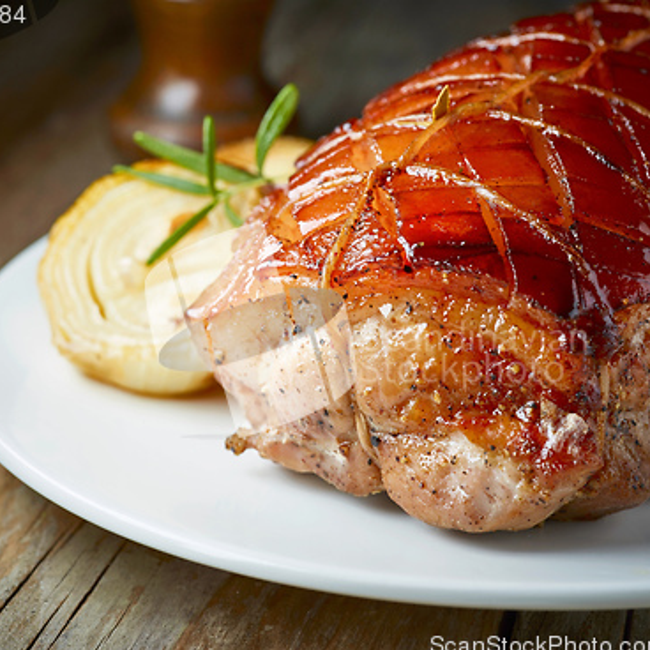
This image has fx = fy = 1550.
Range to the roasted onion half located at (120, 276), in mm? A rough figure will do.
Around 412 mm.

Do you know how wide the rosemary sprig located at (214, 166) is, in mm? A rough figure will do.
Around 36 mm.

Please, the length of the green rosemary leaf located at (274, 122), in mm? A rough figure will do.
Around 25 mm.

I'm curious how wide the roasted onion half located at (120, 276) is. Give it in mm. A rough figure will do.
Around 73 mm.

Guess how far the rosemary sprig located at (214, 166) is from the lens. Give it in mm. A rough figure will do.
Around 417 mm.

